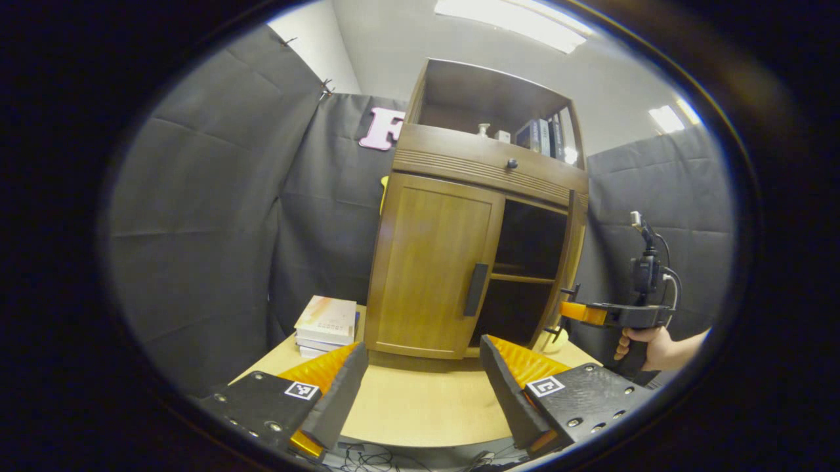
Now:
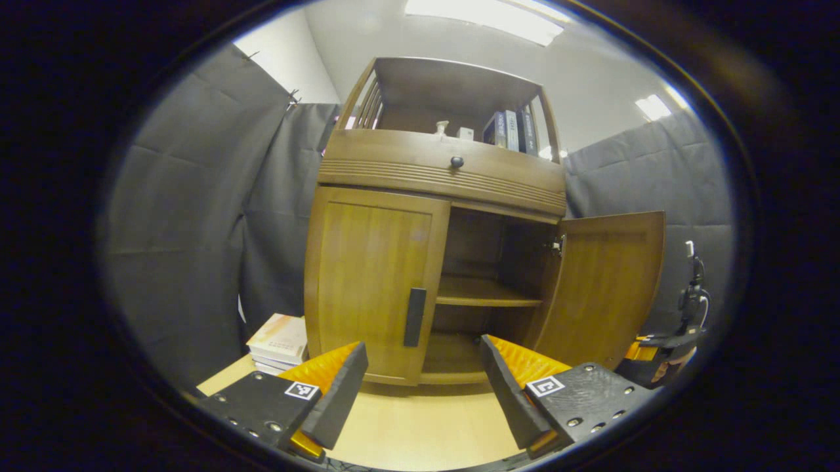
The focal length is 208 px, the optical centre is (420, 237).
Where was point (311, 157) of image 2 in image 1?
[349, 145]
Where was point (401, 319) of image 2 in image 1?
[460, 292]
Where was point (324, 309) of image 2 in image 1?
[391, 284]
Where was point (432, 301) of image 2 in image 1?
[488, 277]
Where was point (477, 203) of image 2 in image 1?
[524, 198]
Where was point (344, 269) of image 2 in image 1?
[417, 246]
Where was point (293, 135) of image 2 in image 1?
[329, 123]
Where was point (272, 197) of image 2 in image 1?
[309, 182]
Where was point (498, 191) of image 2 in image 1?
[540, 190]
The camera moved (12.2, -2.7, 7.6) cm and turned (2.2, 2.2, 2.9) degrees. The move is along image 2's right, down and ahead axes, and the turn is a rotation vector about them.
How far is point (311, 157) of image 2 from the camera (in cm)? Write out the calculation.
Match in image 1: (349, 145)
Lens distortion: too large to triangulate
Estimated depth ≈ 90.8 cm
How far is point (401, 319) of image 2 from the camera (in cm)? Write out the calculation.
Match in image 1: (460, 292)
Lens distortion: too large to triangulate
Estimated depth ≈ 39.1 cm
